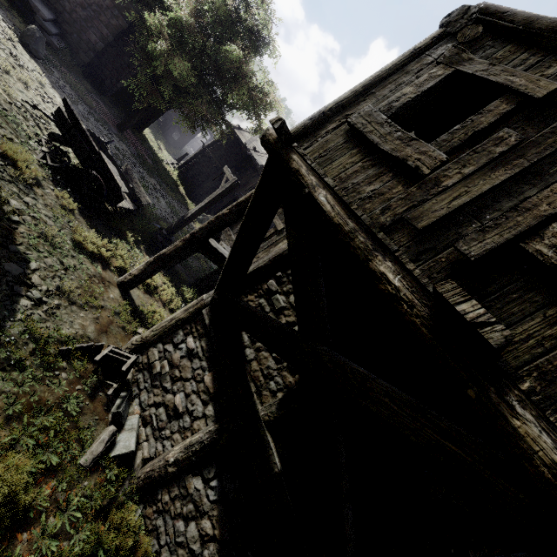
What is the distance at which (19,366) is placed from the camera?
4.05 m

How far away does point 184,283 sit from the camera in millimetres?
12062

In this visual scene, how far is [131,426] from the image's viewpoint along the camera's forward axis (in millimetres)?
5004

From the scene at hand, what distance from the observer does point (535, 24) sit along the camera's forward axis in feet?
9.63

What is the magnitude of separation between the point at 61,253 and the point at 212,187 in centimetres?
2014

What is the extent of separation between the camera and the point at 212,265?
18.0 metres

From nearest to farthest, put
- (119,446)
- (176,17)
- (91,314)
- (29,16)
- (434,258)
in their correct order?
(434,258)
(119,446)
(91,314)
(176,17)
(29,16)

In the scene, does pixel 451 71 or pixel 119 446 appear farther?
pixel 119 446

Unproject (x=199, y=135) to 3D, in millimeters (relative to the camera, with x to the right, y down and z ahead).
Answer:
(-22448, -40804, 79375)

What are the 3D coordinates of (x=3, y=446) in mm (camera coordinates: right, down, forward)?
(-3270, 1995, 3316)

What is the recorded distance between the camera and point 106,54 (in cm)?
1886

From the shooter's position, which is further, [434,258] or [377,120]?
[377,120]

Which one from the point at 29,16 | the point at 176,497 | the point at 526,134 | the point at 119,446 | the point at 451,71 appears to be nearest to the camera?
the point at 526,134

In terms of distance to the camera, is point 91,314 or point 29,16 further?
point 29,16

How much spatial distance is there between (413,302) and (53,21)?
82.3ft

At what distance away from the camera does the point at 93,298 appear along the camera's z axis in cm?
618

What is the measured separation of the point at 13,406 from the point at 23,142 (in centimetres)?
730

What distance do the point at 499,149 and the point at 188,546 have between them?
244 inches

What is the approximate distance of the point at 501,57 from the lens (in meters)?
3.03

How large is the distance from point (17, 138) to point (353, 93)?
8763 mm

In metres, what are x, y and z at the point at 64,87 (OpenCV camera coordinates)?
(-10.18, -9.10, 13.27)

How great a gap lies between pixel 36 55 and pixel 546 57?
18.0 meters

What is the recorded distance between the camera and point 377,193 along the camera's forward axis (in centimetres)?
284
